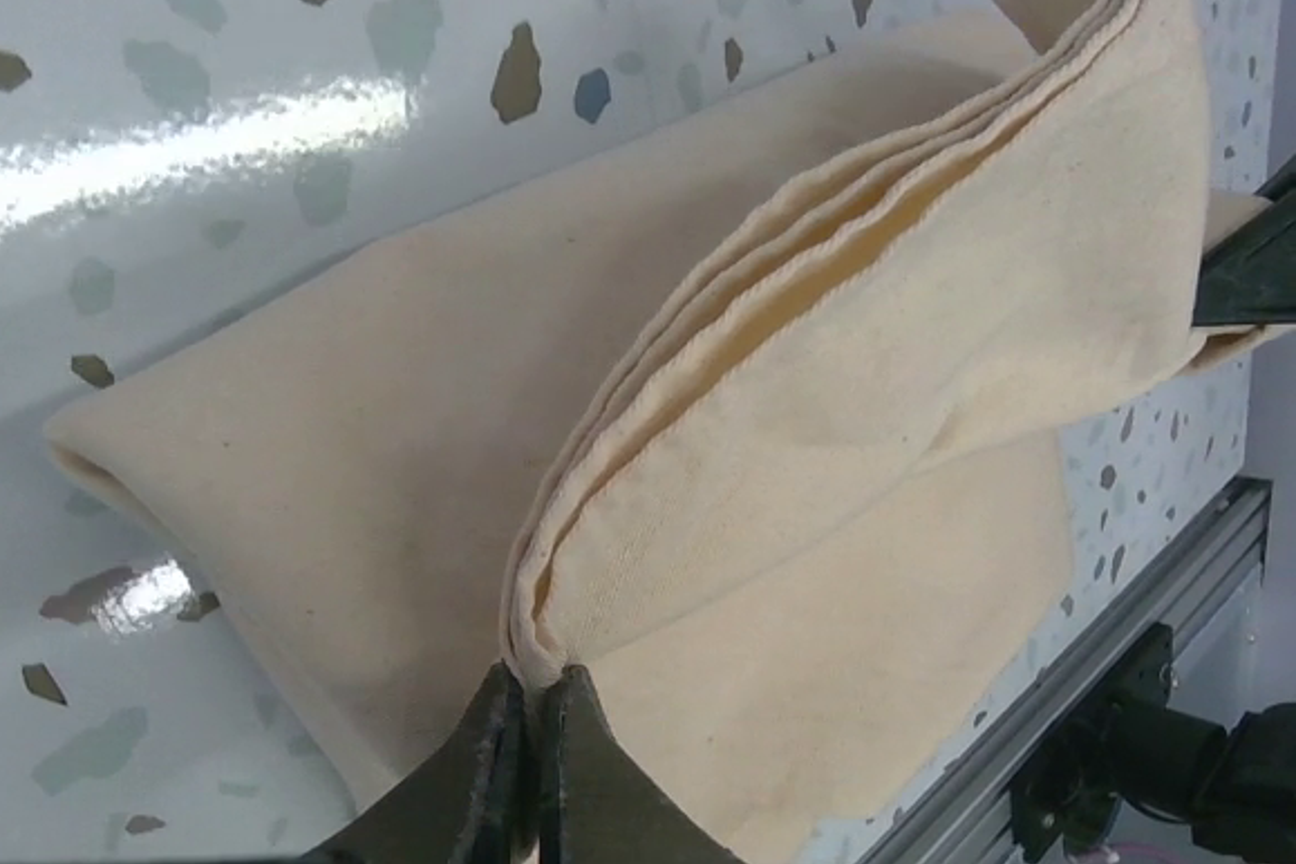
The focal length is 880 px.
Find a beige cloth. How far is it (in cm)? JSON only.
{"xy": [909, 256], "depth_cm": 15.3}
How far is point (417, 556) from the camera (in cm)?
20.1
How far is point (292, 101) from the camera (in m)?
0.201
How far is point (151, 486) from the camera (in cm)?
18.0
